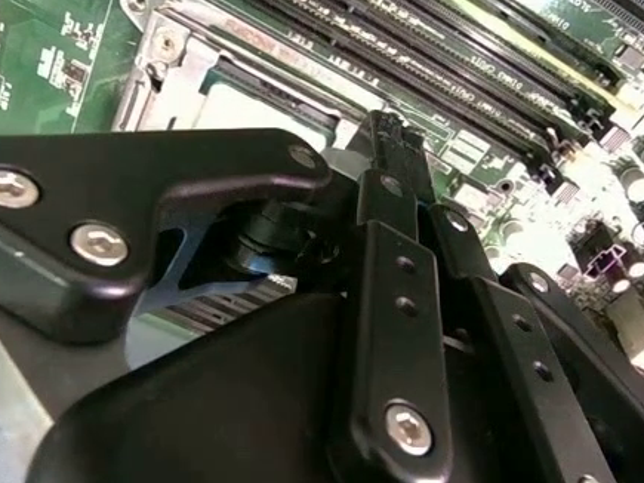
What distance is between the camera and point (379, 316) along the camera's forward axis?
0.084 meters

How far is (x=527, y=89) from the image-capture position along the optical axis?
0.574ft

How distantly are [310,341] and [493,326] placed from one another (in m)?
0.033

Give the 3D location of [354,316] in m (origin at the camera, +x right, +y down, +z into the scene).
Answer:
(0.005, 0.011, 0.085)

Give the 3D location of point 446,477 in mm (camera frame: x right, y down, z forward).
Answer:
(14, 27, 66)

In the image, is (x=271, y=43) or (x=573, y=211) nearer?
(x=271, y=43)

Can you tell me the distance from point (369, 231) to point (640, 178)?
124mm

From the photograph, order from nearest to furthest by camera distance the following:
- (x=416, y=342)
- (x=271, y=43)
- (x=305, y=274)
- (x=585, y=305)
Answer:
(x=416, y=342)
(x=305, y=274)
(x=271, y=43)
(x=585, y=305)

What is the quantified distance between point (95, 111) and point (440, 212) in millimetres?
122

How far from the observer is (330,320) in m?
0.090

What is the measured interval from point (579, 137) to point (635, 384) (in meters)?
0.091

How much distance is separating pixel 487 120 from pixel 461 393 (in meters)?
0.112

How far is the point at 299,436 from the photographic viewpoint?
7.0 cm

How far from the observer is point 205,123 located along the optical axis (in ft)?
0.606

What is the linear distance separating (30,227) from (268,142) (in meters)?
0.055

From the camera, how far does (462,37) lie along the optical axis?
0.552ft

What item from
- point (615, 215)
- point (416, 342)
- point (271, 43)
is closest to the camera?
point (416, 342)

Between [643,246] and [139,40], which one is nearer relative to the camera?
[139,40]

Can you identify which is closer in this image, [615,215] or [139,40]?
[139,40]

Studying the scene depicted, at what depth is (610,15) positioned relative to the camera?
0.163 m

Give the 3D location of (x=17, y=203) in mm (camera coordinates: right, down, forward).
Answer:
(-38, -5, 75)

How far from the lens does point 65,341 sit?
0.076m

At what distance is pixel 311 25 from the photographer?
0.169m
